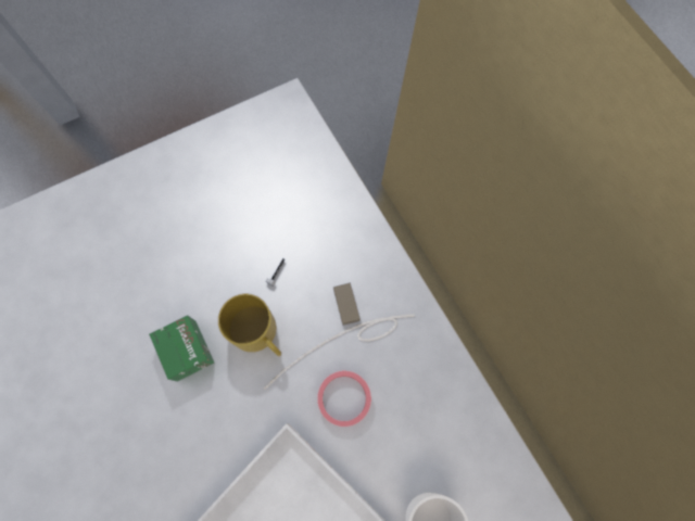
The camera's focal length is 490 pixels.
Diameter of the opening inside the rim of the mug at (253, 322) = 8.2 cm
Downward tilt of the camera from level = 72°
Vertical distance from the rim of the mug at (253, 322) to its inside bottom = 9.0 cm
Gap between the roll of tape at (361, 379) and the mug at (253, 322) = 8.6 cm
